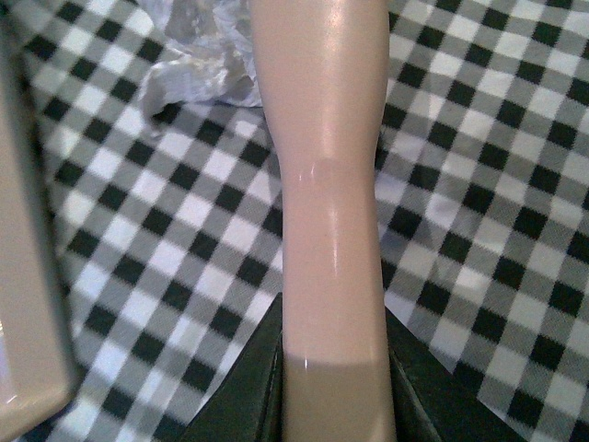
<question>What is the distance between the spot at 104,41 and the spot at 416,418, measured point to point? I need it in millimeters. Roughly is fine. Just the number.</question>
<answer>175</answer>
<question>Say the depth of the spot at 135,219. I need it in millimeters. Roughly is fine. Just the number.</question>
<answer>139</answer>
<question>Depth to the spot at 242,239, please. I need it in millimeters. Roughly is fine. Just the number.</question>
<answer>138</answer>
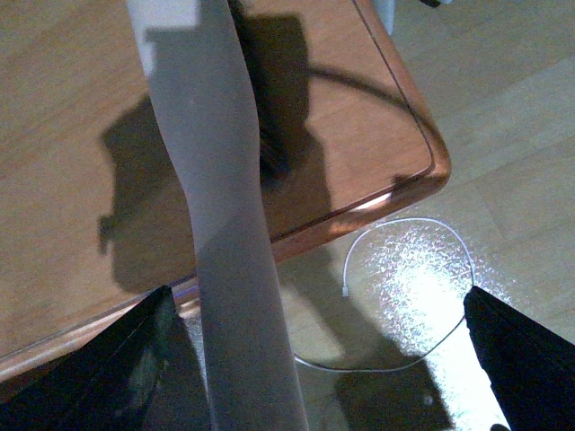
<question>What is the distance between the spot at 101,21 and the spot at 14,334, measured point to point? I need it in millimeters. Roughly is fine. Just the number.</question>
<answer>201</answer>
<question>Say the depth of the spot at 14,334. I need it in millimeters. Roughly is fine. Just the number.</question>
<answer>214</answer>
<question>Depth to the spot at 101,21, please. I need it in millimeters. Roughly is fine. Just the number.</question>
<answer>225</answer>
